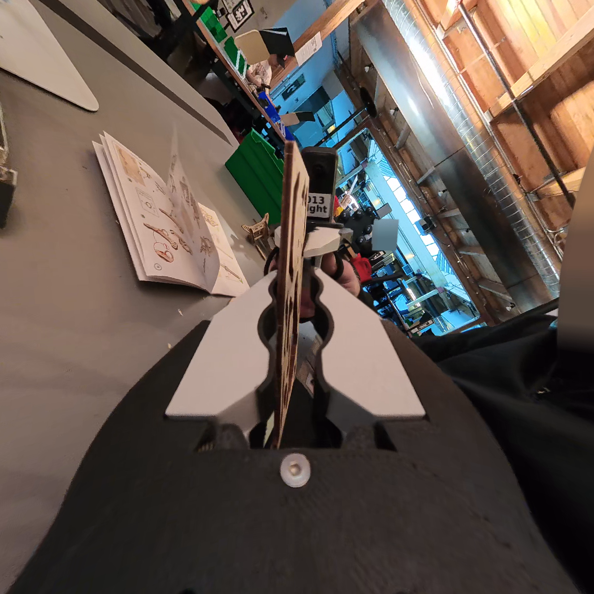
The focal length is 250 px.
Of the green bin at <254, 173> and the open instruction booklet at <167, 218>, the shallower in depth is the open instruction booklet.
When the thin laser-cut wooden sheet at <290, 225> and the small part-built wooden model at <257, 230> are compared by distance to the camera, the closer is the thin laser-cut wooden sheet.
The spot at pixel <348, 9> lies at roughly 3529 mm from the camera.
